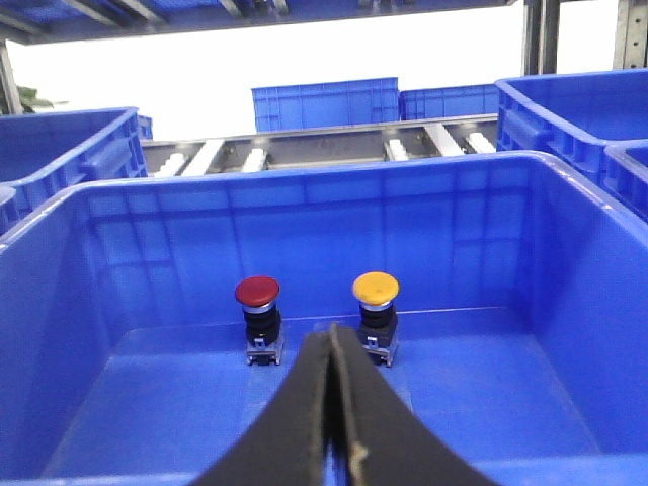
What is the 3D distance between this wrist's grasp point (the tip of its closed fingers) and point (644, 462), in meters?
0.12

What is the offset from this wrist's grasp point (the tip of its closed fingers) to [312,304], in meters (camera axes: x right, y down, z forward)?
(-0.011, 0.042, 0.388)

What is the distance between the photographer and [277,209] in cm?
45.6

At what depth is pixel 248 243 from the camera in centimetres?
47.3

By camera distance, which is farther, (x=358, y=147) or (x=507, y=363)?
(x=358, y=147)

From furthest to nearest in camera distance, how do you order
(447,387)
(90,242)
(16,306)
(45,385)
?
(90,242), (447,387), (45,385), (16,306)

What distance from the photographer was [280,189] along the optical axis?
1.469 ft

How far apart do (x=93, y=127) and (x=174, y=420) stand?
20.64 inches

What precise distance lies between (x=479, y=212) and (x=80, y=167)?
439 mm

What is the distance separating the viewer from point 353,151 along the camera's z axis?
3.748 ft

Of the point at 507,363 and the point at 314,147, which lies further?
the point at 314,147

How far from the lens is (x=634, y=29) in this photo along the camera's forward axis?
44.99 inches

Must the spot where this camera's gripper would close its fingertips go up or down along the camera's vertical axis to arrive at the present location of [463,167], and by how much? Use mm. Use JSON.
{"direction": "up", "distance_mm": 88}

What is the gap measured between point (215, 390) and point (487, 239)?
285 millimetres

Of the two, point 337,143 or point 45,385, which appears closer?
point 45,385

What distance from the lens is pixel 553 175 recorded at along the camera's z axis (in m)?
0.41

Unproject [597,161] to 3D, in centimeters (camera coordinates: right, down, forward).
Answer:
(24.8, -6.3, 44.9)

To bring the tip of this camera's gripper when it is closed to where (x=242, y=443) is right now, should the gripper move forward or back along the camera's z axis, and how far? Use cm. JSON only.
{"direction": "back", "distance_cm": 4.4}

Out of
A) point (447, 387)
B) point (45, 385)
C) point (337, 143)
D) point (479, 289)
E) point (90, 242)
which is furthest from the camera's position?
point (337, 143)

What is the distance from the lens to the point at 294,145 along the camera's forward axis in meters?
1.14

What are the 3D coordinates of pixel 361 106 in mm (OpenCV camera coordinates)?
(125, -378, 1515)

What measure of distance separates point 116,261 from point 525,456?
388 mm

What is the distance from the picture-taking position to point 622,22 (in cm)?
115.2

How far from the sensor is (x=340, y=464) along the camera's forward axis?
0.307 feet

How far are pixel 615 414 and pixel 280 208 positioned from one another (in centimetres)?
29.8

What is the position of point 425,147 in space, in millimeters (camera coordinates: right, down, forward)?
(236, -189, 1120)

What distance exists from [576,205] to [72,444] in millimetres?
425
